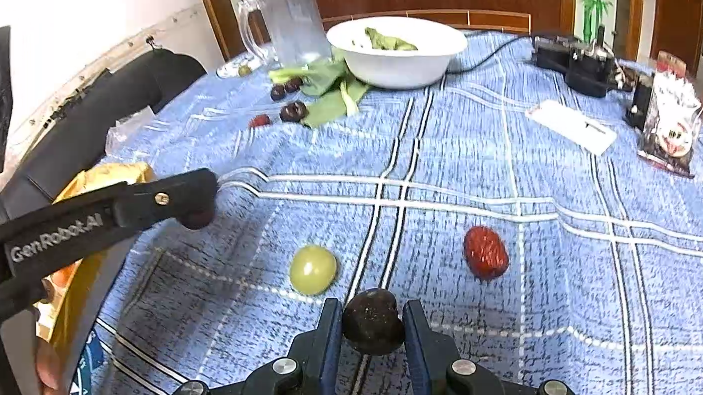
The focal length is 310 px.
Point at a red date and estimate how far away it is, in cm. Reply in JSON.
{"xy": [485, 252], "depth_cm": 14.2}
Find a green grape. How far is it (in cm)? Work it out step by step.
Position in the image: (313, 269)
Edge pixels: (294, 290), (329, 250)
Size in pixels = √((329 - 294)² + (290 - 250)²) = 53 px
Real size ≈ 2.8 cm
Depth = focal length × real size / size in pixels = 310 × 2.8 / 53 = 16.4 cm
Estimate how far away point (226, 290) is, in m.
0.17
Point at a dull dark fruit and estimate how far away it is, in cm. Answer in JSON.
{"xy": [372, 322], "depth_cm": 11.4}
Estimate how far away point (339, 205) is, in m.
0.20
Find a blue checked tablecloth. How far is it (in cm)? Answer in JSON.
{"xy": [599, 283], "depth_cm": 12.9}
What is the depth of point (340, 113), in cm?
28.1
